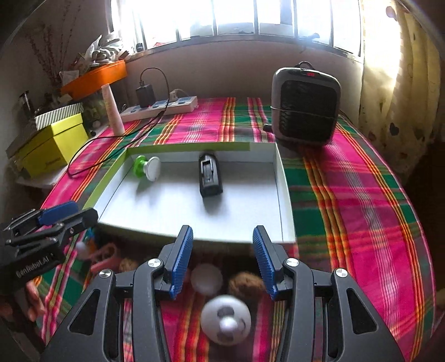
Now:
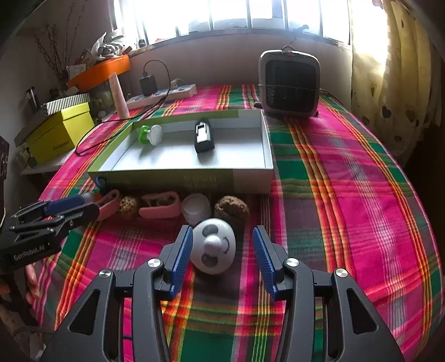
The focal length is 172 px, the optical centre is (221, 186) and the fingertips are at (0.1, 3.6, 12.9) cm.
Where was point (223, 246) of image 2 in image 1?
[240, 327]
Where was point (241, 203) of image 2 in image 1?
[258, 281]
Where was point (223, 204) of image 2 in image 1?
[239, 285]
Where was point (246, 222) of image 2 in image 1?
[261, 296]
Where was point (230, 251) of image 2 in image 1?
[246, 331]
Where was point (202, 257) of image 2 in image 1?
[217, 335]
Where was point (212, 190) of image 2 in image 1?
[223, 254]
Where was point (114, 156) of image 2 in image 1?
[108, 190]
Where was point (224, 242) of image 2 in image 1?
[240, 324]
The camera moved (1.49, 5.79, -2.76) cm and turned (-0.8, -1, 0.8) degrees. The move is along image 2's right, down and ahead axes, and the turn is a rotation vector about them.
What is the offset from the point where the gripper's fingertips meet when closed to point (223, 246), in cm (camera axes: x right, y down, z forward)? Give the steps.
Match in image 1: (240, 327)
Lens distortion: too large to triangulate
Depth by eye ≈ 12.0 cm
Right of the camera ≈ 0.2 cm
Down from the camera ≈ 4.4 cm
Offset = (right, down, depth) − fingertips = (0.2, 4.4, 12.0) − (0.1, 3.6, 12.9) = (0.1, 0.8, -0.9) cm
Between the fingers? yes
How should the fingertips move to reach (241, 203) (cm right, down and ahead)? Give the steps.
Match in image 1: (258, 281)
Lens distortion: too large to triangulate
Depth by eye ≈ 14.2 cm
Right of the camera = (x − centre x) × depth ÷ focal length = (241 − 221) × 14.2 ÷ 172 = 1.7 cm
Down from the camera = (y − centre y) × depth ÷ focal length = (203 − 186) × 14.2 ÷ 172 = 1.4 cm
Offset = (right, down, depth) − fingertips = (1.7, 1.4, 14.2) − (0.1, 3.6, 12.9) = (1.6, -2.2, 1.3) cm
Between the fingers? no
